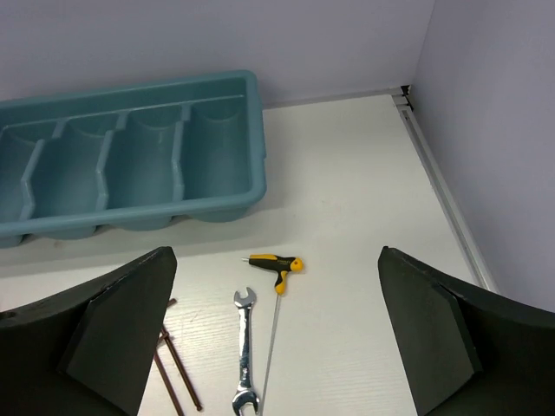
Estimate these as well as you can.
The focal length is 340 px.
| the wrench at (245, 355) along-axis offset from the jaw tips | 5.6 centimetres. |
